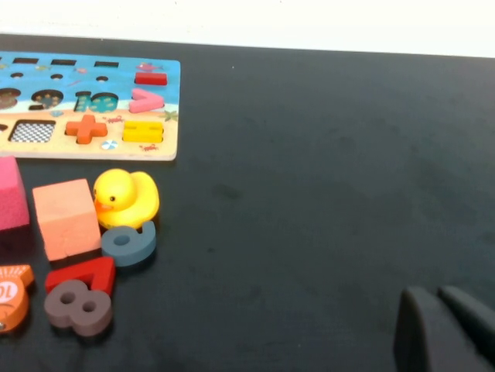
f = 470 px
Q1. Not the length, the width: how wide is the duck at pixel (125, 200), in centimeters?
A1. Roughly 3.9 centimeters.

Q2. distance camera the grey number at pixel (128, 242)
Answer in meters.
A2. I'd say 0.273 meters.

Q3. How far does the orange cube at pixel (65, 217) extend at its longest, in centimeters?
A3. 4.4 centimeters or so.

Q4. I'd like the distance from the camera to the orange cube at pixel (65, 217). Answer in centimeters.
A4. It's 25.5 centimeters away.

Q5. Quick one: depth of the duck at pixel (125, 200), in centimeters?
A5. 28.0 centimeters.

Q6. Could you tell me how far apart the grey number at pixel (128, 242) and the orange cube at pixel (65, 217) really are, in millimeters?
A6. It comes to 38 millimeters.

